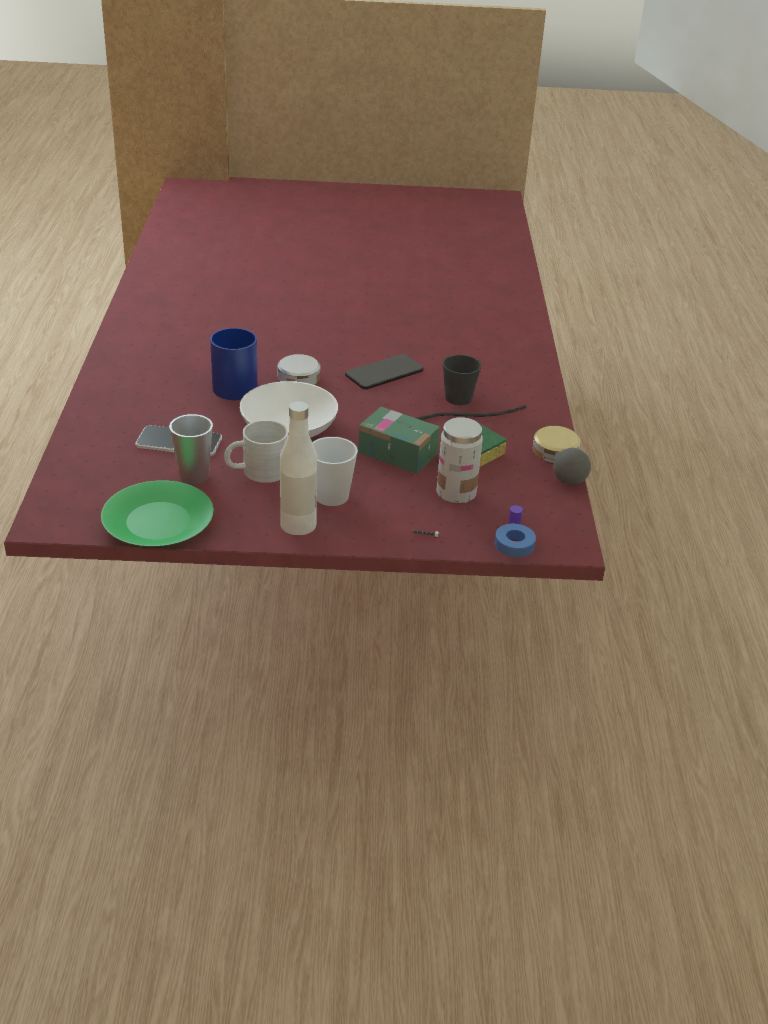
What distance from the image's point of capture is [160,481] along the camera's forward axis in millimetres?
2023

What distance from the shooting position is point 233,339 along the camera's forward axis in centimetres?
230.7

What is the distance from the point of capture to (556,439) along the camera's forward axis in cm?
216.3

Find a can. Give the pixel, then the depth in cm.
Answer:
[553,442], 215.4 cm

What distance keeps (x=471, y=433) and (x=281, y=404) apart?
1.496 ft

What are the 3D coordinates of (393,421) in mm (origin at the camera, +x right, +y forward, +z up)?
(17, 2139, 165)

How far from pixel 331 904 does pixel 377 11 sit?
7.089ft

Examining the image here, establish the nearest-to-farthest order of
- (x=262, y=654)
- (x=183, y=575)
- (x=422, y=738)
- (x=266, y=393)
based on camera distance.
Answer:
(x=266, y=393) → (x=422, y=738) → (x=262, y=654) → (x=183, y=575)

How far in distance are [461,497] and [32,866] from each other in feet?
3.345

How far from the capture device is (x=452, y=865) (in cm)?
216.6

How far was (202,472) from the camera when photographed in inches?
80.56

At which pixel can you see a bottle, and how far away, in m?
[298, 475], 1.882 m

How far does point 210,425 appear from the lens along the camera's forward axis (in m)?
2.024

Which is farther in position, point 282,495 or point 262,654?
point 262,654

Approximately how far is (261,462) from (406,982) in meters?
0.913

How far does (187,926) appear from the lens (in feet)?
6.686

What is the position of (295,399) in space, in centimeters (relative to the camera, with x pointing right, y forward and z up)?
(-17.1, 226.7, 21.7)

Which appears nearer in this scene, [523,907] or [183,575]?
[523,907]

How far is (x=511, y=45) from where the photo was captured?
302.8cm
